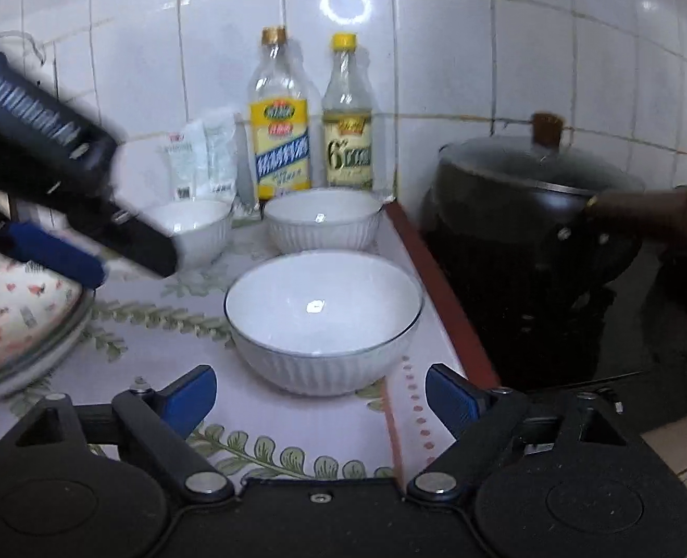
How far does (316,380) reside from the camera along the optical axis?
20.5cm

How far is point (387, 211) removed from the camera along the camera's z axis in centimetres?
54.2

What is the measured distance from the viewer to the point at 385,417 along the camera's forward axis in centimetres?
22.3

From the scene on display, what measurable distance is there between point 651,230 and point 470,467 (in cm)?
22.3

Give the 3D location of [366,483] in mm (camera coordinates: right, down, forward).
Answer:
(4, 34, 59)

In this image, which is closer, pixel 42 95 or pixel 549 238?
pixel 42 95

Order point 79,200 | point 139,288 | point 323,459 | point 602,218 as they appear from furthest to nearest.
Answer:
point 139,288 → point 602,218 → point 323,459 → point 79,200

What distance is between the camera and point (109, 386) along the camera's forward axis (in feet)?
0.776

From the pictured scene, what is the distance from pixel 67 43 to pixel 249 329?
587 mm

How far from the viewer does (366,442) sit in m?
0.206

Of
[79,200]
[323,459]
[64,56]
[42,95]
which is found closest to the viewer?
[42,95]

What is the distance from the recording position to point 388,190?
0.585 meters

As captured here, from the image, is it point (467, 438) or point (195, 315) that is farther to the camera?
point (195, 315)

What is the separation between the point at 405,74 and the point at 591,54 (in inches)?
13.70

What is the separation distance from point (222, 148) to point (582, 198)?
1.488ft

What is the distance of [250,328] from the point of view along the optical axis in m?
0.246

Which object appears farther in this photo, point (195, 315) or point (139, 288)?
point (139, 288)

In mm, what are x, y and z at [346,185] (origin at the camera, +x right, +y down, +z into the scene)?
(5, -126, 515)

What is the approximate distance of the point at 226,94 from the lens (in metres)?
0.502

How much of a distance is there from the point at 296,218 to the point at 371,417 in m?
0.260

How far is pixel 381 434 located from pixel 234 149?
1.466 feet

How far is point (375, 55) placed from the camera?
0.489 metres

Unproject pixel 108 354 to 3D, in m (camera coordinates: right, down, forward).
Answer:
(-0.188, 0.060, 0.269)
